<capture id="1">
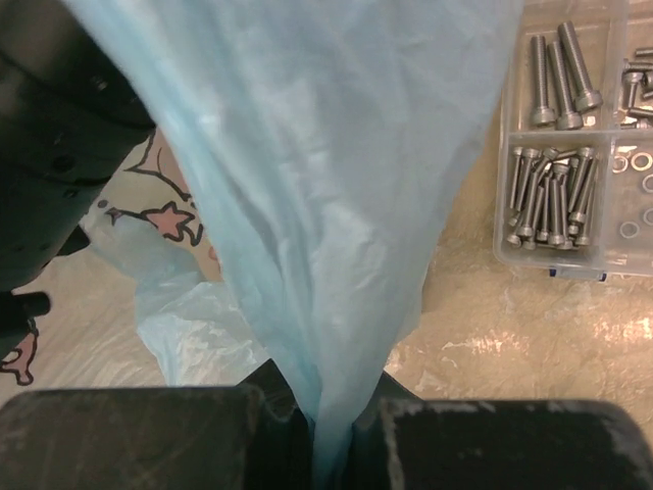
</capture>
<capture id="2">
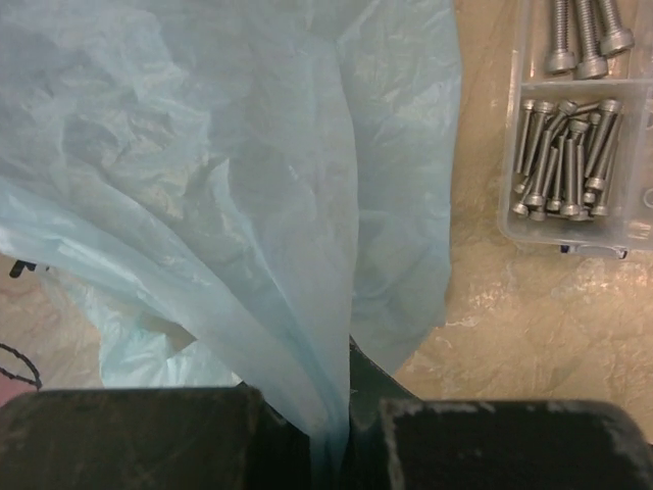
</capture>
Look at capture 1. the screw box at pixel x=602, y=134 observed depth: 226 mm.
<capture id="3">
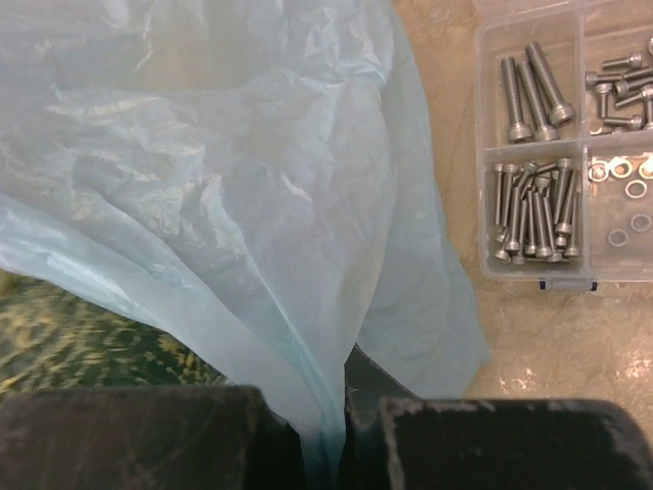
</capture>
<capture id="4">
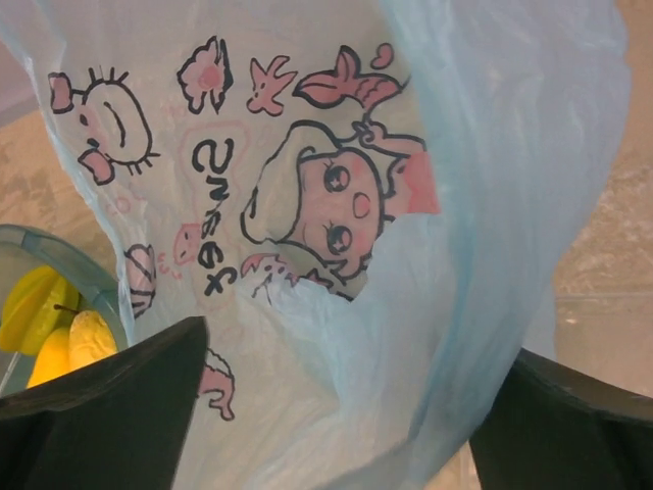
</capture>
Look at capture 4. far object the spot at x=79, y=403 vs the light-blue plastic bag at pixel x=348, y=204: The light-blue plastic bag at pixel x=348, y=204.
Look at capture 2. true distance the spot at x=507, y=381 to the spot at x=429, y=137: 145 mm.
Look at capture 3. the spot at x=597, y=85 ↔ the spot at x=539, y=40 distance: 40 mm.
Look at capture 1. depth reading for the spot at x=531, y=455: 33 mm.
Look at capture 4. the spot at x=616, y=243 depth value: 291 mm.
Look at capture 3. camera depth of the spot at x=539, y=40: 244 mm.
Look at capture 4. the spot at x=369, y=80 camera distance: 369 mm.
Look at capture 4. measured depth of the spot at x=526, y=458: 91 mm.
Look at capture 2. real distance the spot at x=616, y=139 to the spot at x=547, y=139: 30 mm.
